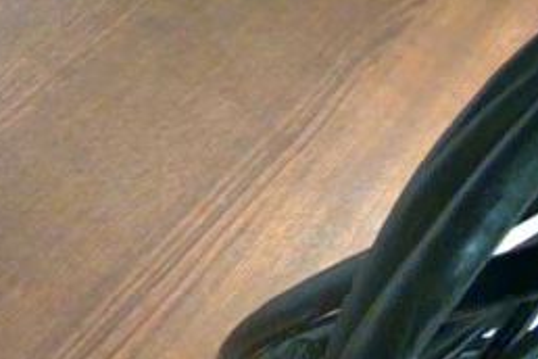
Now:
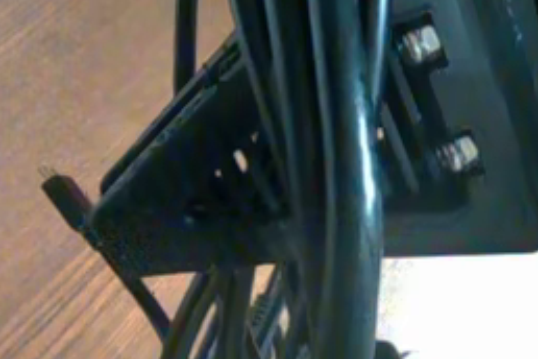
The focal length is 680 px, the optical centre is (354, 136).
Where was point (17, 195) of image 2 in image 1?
[130, 160]
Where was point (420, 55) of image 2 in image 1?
moved
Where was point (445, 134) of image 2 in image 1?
moved
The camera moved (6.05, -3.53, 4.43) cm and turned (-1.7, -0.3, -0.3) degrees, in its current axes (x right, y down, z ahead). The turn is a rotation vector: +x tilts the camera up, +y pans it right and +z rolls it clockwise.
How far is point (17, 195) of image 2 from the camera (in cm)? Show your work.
In image 1: (130, 160)
Lens distortion: small
Corrected for the turn = (130, 160) rotated by (1.7, 0.3, 0.3) degrees = (134, 139)
Shift in x = 134 - 17 = 117 px
Pixels from centre = 134 - 354 = -220 px
Depth = (focal length · move right - pixels from centre · move ahead) / shift = (680 · 6.05 - (-220) · 4.43) / 117 = (4114 - (-974.6)) / 117 = 5088.6 / 117 = 43.5 cm
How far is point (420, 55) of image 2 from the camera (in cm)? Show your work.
In image 1: it moved, so can't triangulate
Depth ≈ 10.6 cm
